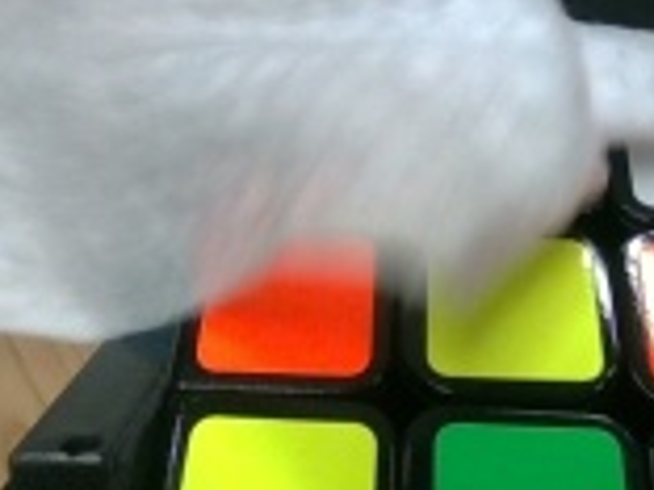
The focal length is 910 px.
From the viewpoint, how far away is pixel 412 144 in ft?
0.274

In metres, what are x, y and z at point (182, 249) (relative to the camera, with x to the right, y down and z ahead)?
(-0.015, 0.001, 0.096)

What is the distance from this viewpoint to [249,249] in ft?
0.310

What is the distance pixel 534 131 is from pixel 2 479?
0.484 feet

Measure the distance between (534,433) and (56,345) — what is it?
0.551 feet

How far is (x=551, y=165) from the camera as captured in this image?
0.247 feet

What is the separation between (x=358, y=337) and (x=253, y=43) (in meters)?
0.034

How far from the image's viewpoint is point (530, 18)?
0.083 metres

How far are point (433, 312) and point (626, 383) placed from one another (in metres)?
0.016

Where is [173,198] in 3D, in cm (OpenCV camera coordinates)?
(-1.5, -0.4, 9.5)

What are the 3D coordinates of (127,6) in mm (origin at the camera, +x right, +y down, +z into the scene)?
(-20, -24, 96)

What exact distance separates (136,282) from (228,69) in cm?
2.5

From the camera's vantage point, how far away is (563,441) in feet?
0.207

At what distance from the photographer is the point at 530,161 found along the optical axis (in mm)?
76

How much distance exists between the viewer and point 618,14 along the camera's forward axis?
88mm

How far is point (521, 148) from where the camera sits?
8.1 centimetres

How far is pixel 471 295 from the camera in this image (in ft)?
0.233
